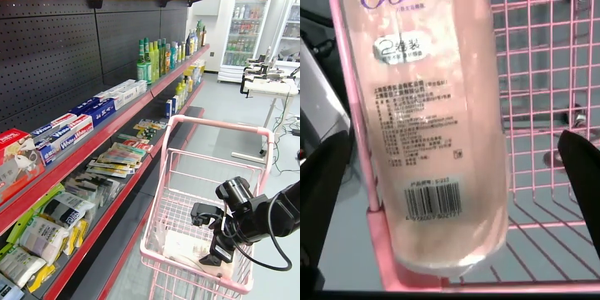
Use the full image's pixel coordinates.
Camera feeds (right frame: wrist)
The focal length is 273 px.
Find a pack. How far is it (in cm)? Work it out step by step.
Location: (424, 167)
Endpoints: (369, 143), (500, 118)
Span in pixels = √((500 - 369)² + (143 - 118)²) = 133 px
True span ≈ 7.6 cm
Depth = focal length · true span / span in pixels = 273 · 7.6 / 133 = 15.6 cm
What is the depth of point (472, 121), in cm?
14.4
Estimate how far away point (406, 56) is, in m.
0.13
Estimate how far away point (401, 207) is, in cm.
15.5
